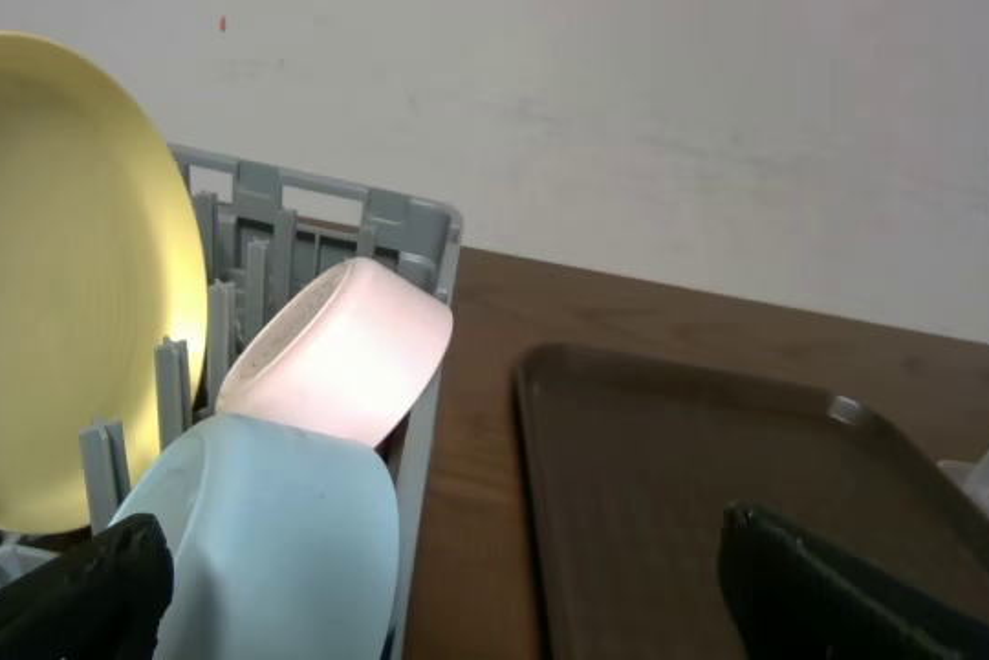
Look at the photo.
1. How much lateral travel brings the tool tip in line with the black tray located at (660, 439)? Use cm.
Should be 15.4 centimetres right.
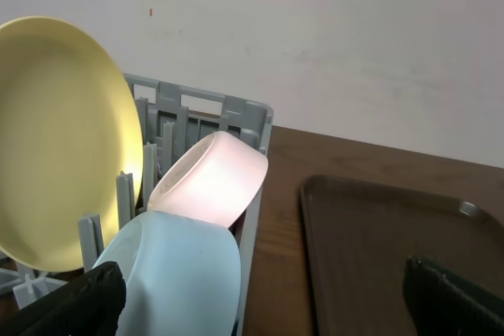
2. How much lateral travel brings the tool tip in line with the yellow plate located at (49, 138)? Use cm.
Should be 16.5 centimetres left.
